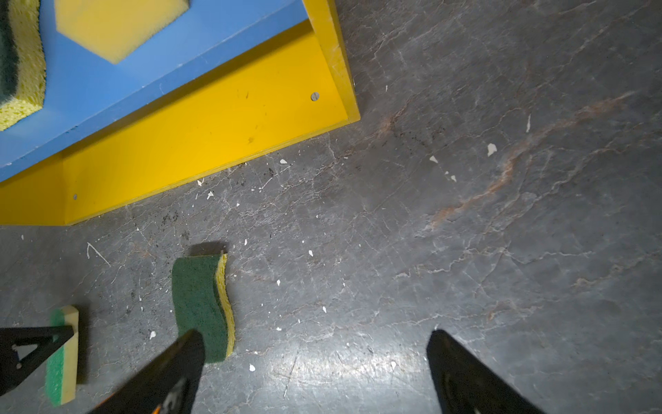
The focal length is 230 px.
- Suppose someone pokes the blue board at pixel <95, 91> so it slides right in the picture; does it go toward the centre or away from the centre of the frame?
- Toward the centre
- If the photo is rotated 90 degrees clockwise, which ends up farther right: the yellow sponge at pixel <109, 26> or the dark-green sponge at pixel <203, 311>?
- The yellow sponge
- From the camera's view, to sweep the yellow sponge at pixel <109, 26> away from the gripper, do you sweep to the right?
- No
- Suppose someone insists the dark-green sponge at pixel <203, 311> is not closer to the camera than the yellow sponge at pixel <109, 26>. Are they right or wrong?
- Right
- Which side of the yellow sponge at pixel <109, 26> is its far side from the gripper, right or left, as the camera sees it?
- Left
